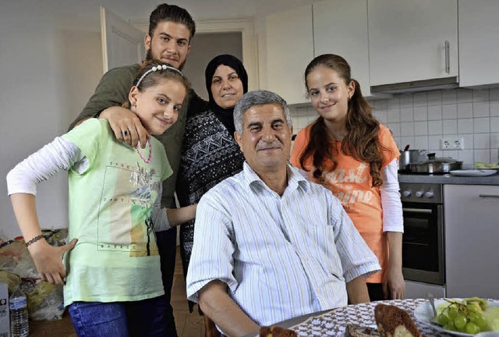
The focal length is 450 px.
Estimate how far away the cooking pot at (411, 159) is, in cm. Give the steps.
Edge pixels: (399, 159), (426, 159)
Real size ~ 19.2 cm
Size in pixels = 426 - 399 = 27 px
Distance = focal length * real size / size in pixels = 450 * 19.2 / 27 = 320.0 cm
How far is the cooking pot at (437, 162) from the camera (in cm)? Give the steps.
Edge pixels: (405, 166), (462, 165)
Real size ~ 37.4 cm
Size in pixels = sqrt((462 - 405)**2 + (166 - 165)**2) = 57 px
Distance = focal length * real size / size in pixels = 450 * 37.4 / 57 = 295.3 cm
